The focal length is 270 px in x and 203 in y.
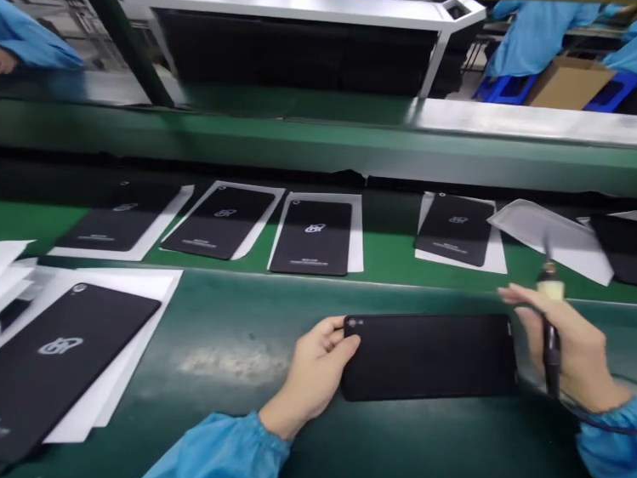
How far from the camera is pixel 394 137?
26.53 inches

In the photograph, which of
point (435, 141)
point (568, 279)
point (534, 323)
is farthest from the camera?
point (435, 141)

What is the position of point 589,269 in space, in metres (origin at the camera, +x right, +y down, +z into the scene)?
(0.483, 0.071, 0.440)

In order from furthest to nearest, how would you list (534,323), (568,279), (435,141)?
(435,141) → (568,279) → (534,323)

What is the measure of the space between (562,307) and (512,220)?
33.8 cm

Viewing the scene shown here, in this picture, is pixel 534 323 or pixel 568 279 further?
pixel 568 279

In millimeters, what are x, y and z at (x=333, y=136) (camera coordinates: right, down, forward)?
(38, -338, 661)

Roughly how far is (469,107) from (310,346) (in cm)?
236.7

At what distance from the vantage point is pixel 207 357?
368 mm

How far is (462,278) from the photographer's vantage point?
0.421 m

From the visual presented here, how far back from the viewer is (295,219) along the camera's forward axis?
521 mm

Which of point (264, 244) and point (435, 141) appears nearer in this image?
point (264, 244)

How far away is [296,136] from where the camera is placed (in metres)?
0.662

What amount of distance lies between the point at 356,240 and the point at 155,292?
32.7 cm

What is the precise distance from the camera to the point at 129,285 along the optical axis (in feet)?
1.402

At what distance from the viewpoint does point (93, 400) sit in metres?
0.341

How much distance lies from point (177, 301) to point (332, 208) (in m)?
0.326

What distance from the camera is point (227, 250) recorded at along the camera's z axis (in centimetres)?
47.7

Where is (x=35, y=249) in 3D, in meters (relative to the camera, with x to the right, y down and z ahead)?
(-0.461, 0.021, 0.492)

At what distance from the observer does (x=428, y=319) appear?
0.341m

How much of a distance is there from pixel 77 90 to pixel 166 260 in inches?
45.19

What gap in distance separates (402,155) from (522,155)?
306mm
